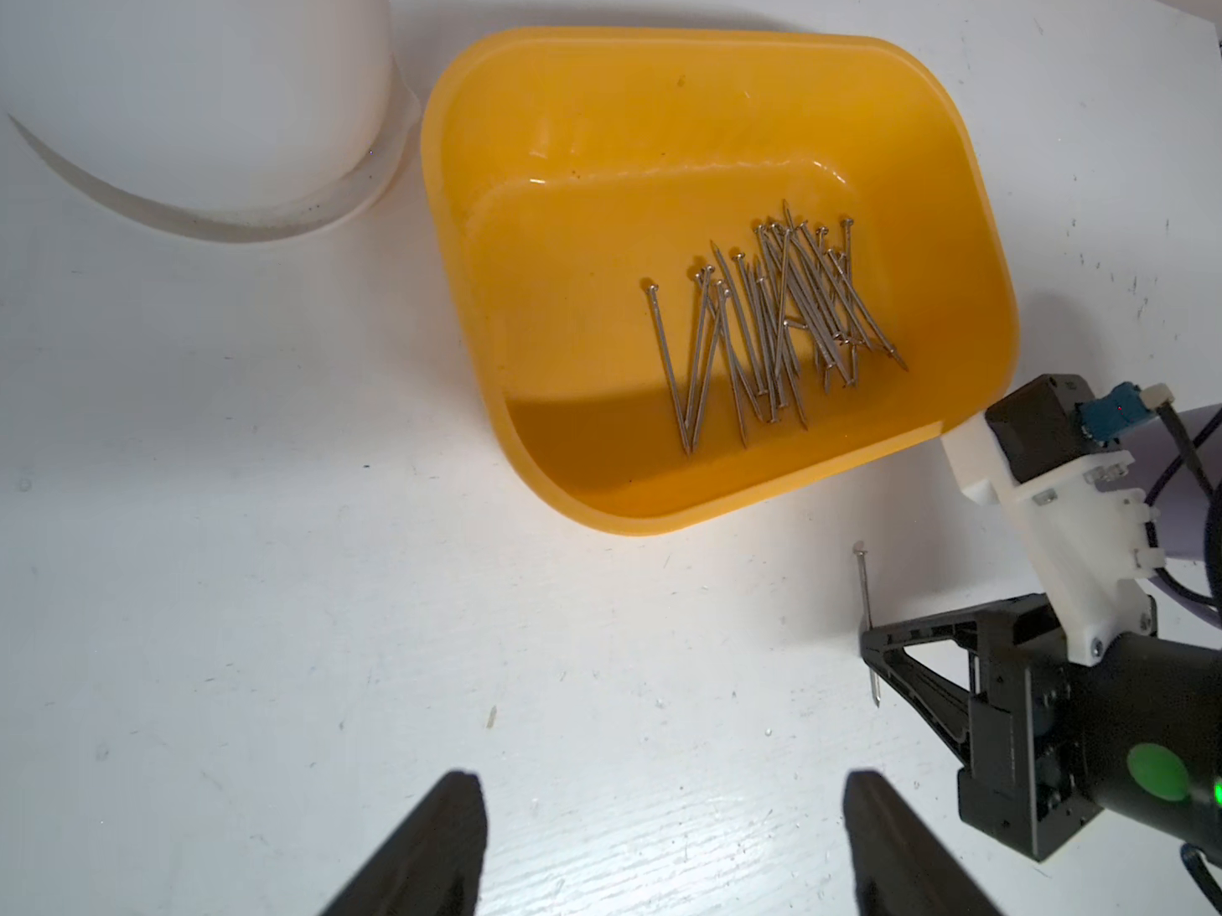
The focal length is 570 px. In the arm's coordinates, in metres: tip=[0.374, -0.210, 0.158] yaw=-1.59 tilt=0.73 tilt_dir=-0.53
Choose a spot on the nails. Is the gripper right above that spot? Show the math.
Nails: pixel (772, 331)
Going straight down, the gripper lands at: (526, 666)
Offset right in the picture ≈ 0.114 m
Offset up in the picture ≈ 0.146 m
Picture right, in the arm's axes = (cos(yaw), sin(yaw)) = (cos(-1.59), sin(-1.59)) = (-0.019, -1.000)
Picture up, in the arm's axes = (-sin(yaw), cos(yaw)) = (1.000, -0.019)
Move = offset right × picture right + offset up × picture up = 0.114 × (-0.019, -1.000) + 0.146 × (1.000, -0.019) = (0.144, -0.117) m
Goal = tip + move = (0.374, -0.210) + (0.144, -0.117) = (0.518, -0.327) m
Length of the move = √(0.144² + (-0.117)²) = 0.186 m
Lined up (within 0.02 m)? 0.186 ≥ 0.02, so no
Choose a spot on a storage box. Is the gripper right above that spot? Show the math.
Storage box: pixel (535, 159)
Going straight down, the gripper lands at: (526, 666)
Offset right in the picture ≈ -0.007 m
Offset up in the picture ≈ 0.195 m
Picture right, in the arm's axes = (cos(yaw), sin(yaw)) = (cos(-1.59), sin(-1.59)) = (-0.019, -1.000)
Picture up, in the arm's axes = (-sin(yaw), cos(yaw)) = (1.000, -0.019)
Move = offset right × picture right + offset up × picture up = -0.007 × (-0.019, -1.000) + 0.195 × (1.000, -0.019) = (0.195, 0.003) m
Goal = tip + move = (0.374, -0.210) + (0.195, 0.003) = (0.569, -0.207) m
Length of the move = √(0.195² + 0.003²) = 0.195 m
Lined up (within 0.02 m)? 0.195 ≥ 0.02, so no
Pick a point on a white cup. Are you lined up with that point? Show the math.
White cup: pixel (204, 89)
Going straight down, the gripper lands at: (526, 666)
Offset right in the picture ≈ -0.093 m
Offset up in the picture ≈ 0.137 m
Picture right, in the arm's axes = (cos(yaw), sin(yaw)) = (cos(-1.59), sin(-1.59)) = (-0.019, -1.000)
Picture up, in the arm's axes = (-sin(yaw), cos(yaw)) = (1.000, -0.019)
Move = offset right × picture right + offset up × picture up = -0.093 × (-0.019, -1.000) + 0.137 × (1.000, -0.019) = (0.139, 0.090) m
Goal = tip + move = (0.374, -0.210) + (0.139, 0.090) = (0.513, -0.120) m
Length of the move = √(0.139² + 0.090²) = 0.166 m
Lined up (within 0.02 m)? 0.166 ≥ 0.02, so no
